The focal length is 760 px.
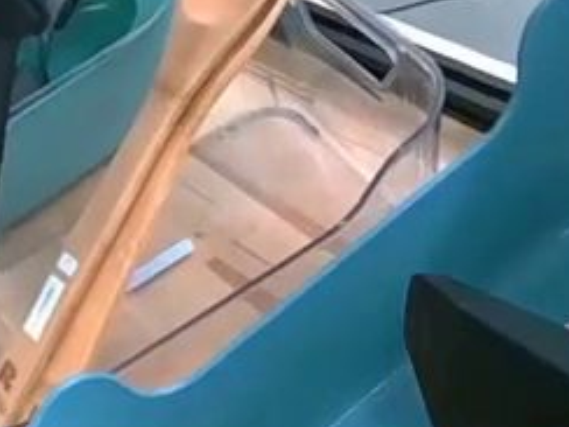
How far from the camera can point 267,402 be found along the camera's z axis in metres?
0.290

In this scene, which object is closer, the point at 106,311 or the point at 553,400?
the point at 553,400

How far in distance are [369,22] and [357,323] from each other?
0.623 ft

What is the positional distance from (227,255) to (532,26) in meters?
0.177

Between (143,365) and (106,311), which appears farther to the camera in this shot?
(143,365)

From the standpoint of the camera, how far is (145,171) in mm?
327

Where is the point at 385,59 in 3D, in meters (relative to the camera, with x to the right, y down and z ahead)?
(0.053, -0.084, 0.426)

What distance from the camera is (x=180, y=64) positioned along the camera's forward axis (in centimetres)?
32.8

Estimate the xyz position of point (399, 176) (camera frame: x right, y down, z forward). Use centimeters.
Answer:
(5.5, -1.9, 39.2)

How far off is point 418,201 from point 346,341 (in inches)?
2.37

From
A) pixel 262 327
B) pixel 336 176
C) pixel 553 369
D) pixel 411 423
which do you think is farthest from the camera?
pixel 336 176

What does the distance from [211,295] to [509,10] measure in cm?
143.2

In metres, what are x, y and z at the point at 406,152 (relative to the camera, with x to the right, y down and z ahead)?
(0.059, -0.031, 0.396)

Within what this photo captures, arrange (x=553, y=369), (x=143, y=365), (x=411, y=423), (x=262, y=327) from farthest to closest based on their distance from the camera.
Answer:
(x=143, y=365) → (x=411, y=423) → (x=262, y=327) → (x=553, y=369)

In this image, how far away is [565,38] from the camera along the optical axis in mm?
284

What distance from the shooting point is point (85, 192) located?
43.0 centimetres

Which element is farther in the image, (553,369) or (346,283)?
(346,283)

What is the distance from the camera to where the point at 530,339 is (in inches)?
3.53

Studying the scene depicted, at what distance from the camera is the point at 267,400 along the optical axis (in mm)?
290

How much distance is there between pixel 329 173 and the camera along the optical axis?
402mm

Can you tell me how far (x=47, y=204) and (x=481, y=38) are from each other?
4.398 ft

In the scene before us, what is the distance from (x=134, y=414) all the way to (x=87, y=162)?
0.210 m

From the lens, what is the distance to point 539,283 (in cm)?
33.7
